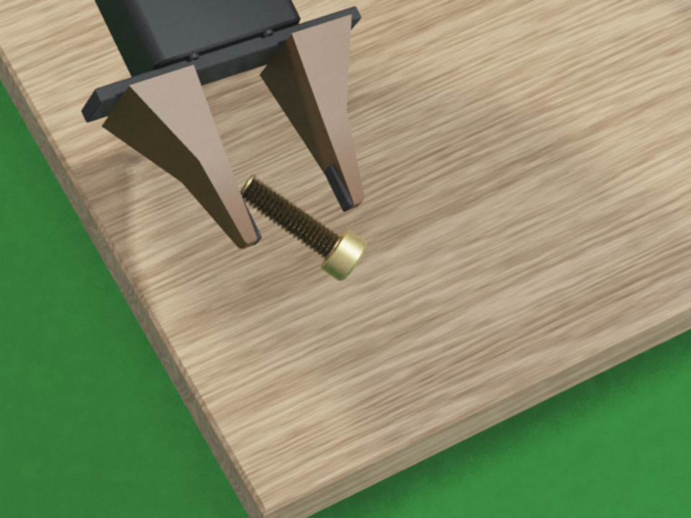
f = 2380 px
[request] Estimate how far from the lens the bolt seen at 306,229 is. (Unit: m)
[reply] around 0.917 m
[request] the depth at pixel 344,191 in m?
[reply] around 0.928 m
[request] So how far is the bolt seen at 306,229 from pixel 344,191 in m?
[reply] around 0.024 m
